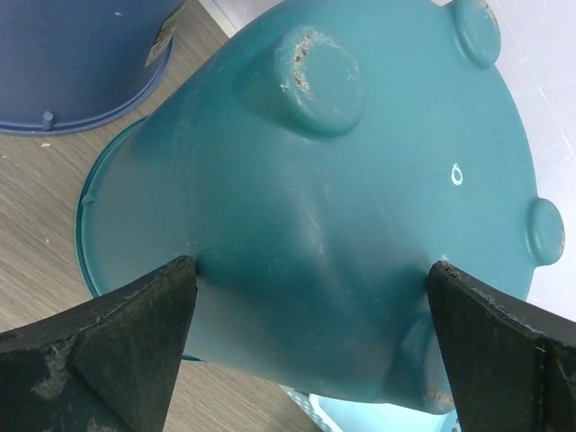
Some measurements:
The straight-line distance between the gripper tips and the blue bucket at (54, 63) is 19.9 cm.
The straight-line distance between the gripper tips and the teal bucket at (324, 170) is 4.3 cm.
